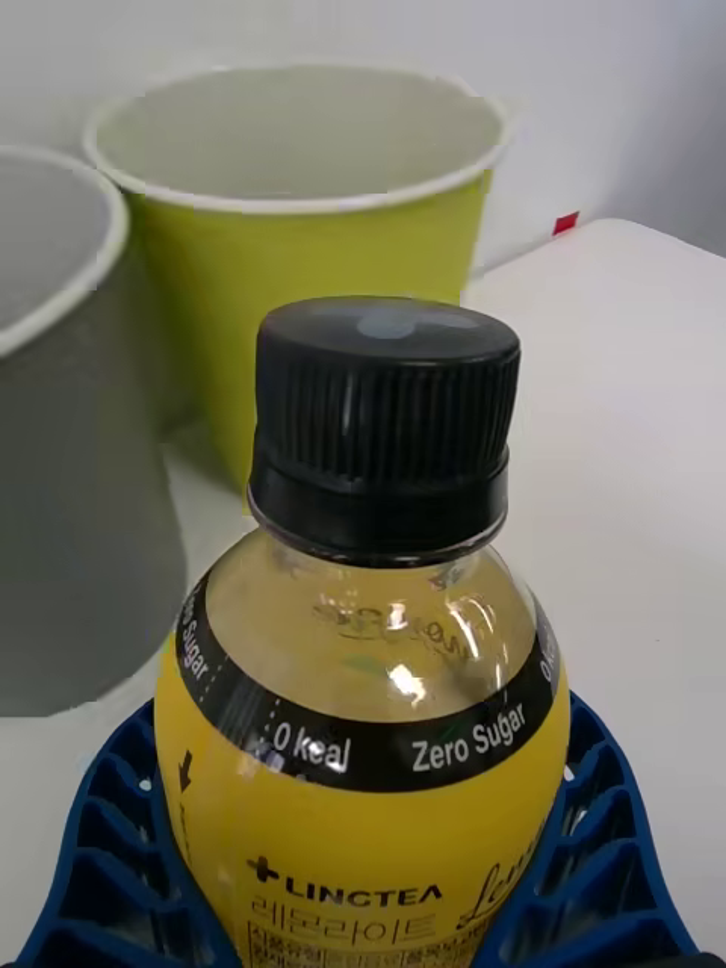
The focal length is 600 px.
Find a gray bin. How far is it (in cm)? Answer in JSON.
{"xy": [62, 456], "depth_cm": 21.5}
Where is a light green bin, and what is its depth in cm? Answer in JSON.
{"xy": [303, 229], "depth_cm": 23.4}
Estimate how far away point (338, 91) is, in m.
0.364
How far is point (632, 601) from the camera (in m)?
0.369
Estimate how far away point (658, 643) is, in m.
0.350
